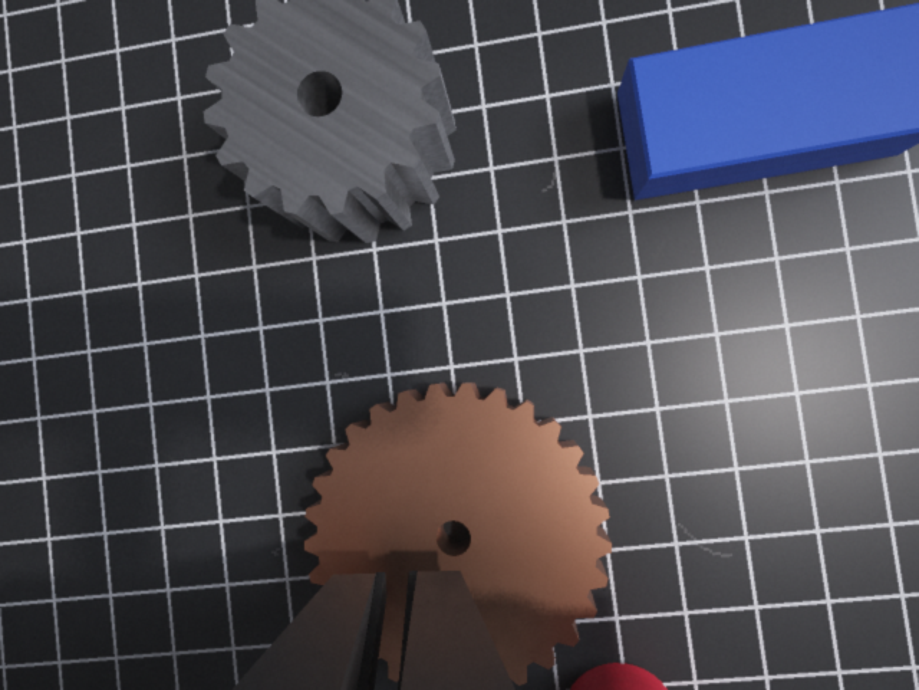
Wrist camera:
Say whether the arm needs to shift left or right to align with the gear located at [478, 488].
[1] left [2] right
2
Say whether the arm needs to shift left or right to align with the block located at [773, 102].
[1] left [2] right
2
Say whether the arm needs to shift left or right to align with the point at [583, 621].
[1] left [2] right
2
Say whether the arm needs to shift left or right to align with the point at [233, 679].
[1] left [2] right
1
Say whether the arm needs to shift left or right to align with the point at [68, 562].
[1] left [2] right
1
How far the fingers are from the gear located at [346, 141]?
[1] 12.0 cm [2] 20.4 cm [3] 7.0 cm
3
